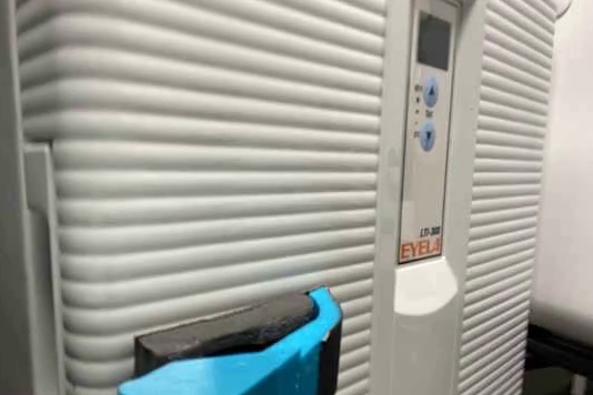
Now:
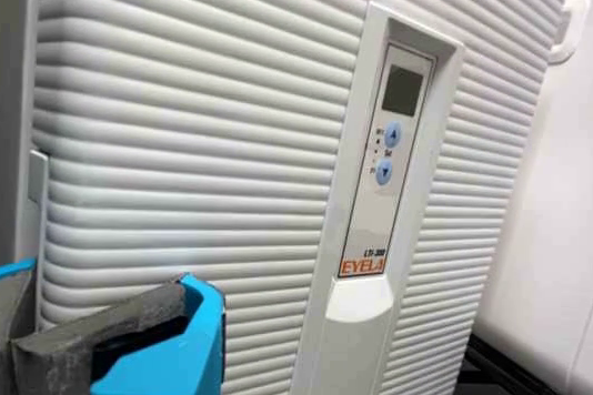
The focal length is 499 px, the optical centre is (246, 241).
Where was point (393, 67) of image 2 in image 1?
[422, 13]
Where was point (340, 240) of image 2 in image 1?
[395, 220]
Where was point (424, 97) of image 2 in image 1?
[455, 47]
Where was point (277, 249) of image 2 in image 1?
[333, 235]
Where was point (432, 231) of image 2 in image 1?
[482, 201]
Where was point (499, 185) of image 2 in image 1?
[533, 145]
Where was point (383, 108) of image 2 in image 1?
[418, 61]
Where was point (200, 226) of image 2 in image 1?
[247, 215]
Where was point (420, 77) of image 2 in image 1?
[448, 24]
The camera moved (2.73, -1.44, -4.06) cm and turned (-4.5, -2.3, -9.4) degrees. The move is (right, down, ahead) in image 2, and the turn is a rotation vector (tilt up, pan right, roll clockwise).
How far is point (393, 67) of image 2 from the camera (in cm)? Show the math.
In image 1: (422, 13)
Lens distortion: small
Corrected for the turn = (422, 13) rotated by (4.5, 2.3, 9.4) degrees = (492, -5)
Disparity in x = 492 - 393 = 99 px
Pixels from centre = 492 - 246 = 246 px
Depth = (focal length · move right - pixels from centre · move ahead) / disparity = (499 · 2.73 - 246 · (-4.06)) / 99 = (1362.27 - (-998.76)) / 99 = 2361.03 / 99 = 23.8 cm
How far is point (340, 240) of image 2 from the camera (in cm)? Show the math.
In image 1: (395, 220)
Lens distortion: small
Corrected for the turn = (395, 220) rotated by (4.5, 2.3, 9.4) degrees = (422, 207)
Disparity in x = 422 - 340 = 82 px
Pixels from centre = 422 - 246 = 176 px
Depth = (focal length · move right - pixels from centre · move ahead) / disparity = (499 · 2.73 - 176 · (-4.06)) / 82 = (1362.27 - (-714.56)) / 82 = 2076.83 / 82 = 25.3 cm
